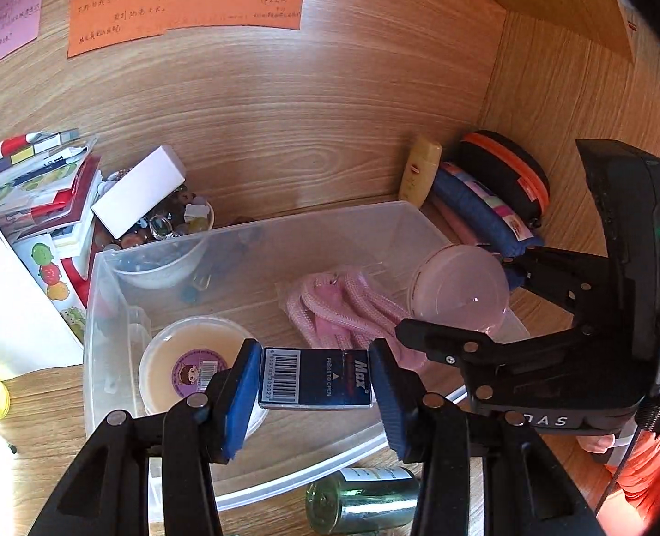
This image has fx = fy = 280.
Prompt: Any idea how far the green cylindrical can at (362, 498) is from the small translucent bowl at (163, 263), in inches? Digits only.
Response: 7.6

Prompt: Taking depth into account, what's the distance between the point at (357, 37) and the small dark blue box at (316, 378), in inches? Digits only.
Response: 12.0

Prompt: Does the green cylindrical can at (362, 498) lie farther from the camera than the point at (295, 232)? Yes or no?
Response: No

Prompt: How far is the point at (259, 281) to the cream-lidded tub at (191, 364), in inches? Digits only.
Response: 4.7

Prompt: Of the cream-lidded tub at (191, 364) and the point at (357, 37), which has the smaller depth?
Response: cream-lidded tub at (191, 364)

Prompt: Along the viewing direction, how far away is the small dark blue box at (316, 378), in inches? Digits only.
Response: 4.3

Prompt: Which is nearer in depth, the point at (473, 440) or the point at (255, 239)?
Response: point at (473, 440)

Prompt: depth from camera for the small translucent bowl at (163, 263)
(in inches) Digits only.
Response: 7.0

